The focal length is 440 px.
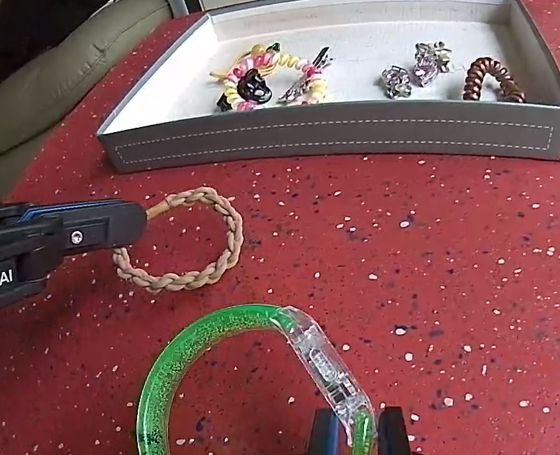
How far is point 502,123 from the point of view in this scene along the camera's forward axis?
0.661 ft

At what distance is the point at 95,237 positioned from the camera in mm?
166

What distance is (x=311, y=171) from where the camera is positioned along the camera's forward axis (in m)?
0.245

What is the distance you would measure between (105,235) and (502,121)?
0.632 feet

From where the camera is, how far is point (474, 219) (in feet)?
0.638

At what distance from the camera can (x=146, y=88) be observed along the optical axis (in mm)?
330

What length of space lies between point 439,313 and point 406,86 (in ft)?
0.531

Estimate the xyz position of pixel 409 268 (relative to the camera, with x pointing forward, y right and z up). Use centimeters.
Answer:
(18.5, 5.6, -1.7)

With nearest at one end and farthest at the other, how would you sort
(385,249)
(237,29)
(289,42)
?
(385,249) → (289,42) → (237,29)

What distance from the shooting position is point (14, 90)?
0.938 m

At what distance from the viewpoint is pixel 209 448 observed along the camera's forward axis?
0.154 meters

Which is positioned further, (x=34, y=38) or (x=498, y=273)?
(x=34, y=38)

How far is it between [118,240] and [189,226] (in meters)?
0.068

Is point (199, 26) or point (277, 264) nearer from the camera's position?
point (277, 264)

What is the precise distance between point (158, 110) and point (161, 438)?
0.278 metres

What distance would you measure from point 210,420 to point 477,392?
105mm

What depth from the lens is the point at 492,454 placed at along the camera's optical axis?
0.123 meters

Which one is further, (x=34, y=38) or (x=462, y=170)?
(x=34, y=38)

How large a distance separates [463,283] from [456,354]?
0.111 ft

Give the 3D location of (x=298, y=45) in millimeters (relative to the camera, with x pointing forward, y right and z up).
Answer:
(369, 11, 162)

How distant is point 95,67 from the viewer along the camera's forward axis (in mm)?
862

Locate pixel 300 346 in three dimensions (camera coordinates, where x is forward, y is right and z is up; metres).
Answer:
(0.127, 0.006, -0.035)

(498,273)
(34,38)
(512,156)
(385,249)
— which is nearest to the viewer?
(498,273)
